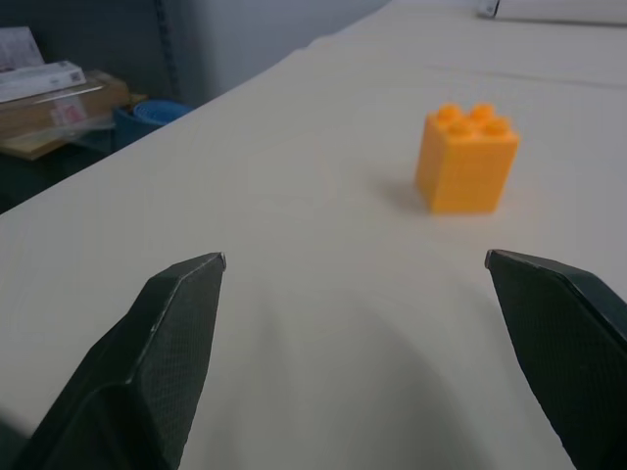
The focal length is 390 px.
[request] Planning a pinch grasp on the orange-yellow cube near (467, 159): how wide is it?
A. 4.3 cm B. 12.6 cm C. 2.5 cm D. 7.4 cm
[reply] A.
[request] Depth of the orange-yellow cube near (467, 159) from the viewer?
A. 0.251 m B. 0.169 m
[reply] B.
